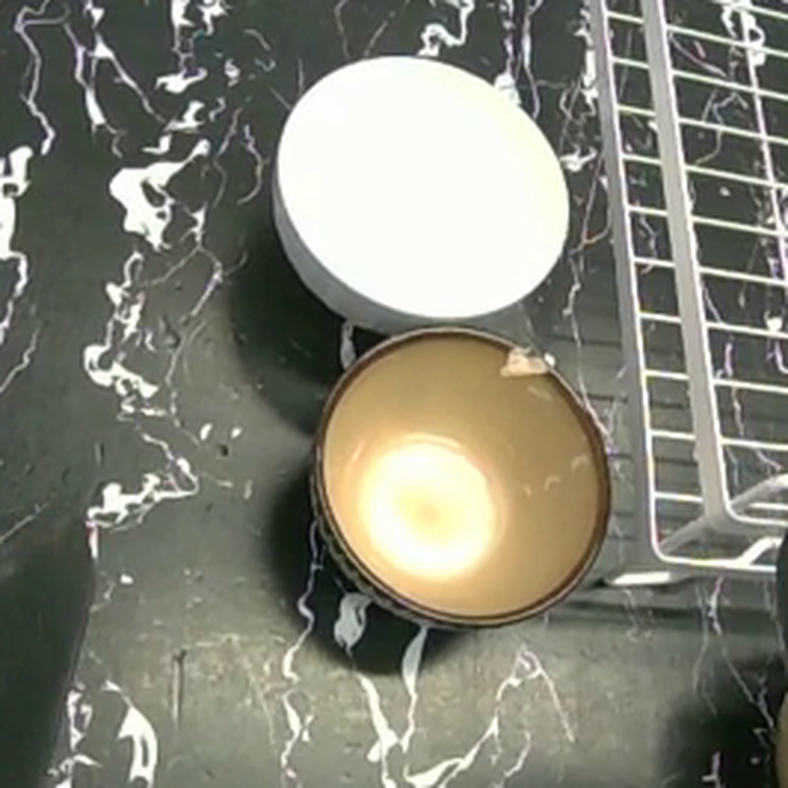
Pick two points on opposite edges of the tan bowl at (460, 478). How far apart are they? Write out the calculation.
Physical span ≈ 10.9 cm
Opposite edges: (462, 330), (462, 623)
Apparent span = 623 - 330 = 293 px
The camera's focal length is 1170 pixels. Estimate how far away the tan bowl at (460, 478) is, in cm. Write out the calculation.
Distance from the camera = focal length · physical span / apparent span = 1170 · 10.9 / 293 = 43.5 cm
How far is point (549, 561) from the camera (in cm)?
43.1
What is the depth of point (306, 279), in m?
0.447
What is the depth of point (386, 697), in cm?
43.6
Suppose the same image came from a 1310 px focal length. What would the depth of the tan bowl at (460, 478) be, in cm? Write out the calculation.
Distance from the camera = focal length · physical span / apparent span = 1310 · 10.9 / 293 = 48.7 cm
